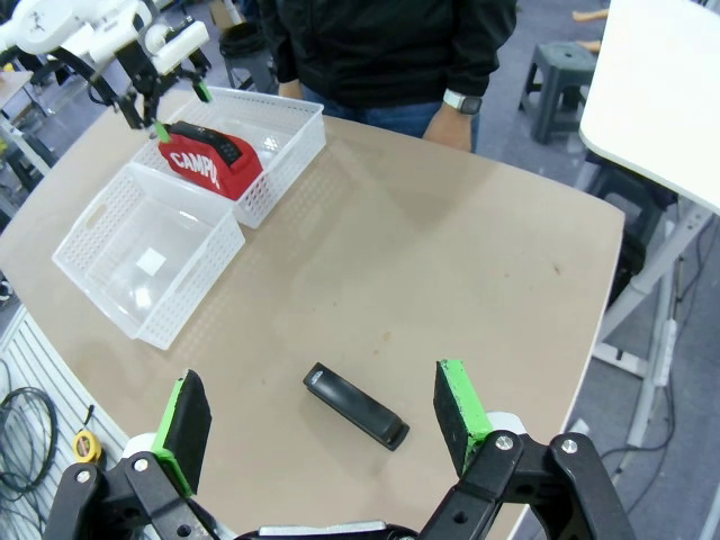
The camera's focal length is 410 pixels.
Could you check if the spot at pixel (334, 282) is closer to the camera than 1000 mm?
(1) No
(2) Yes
2
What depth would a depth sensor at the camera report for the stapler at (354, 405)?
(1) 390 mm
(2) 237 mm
1
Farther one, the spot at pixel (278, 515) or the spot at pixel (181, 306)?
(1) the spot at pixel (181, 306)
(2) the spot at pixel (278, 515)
1
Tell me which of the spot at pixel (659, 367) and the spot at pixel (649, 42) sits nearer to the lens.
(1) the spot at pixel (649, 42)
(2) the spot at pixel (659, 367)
1
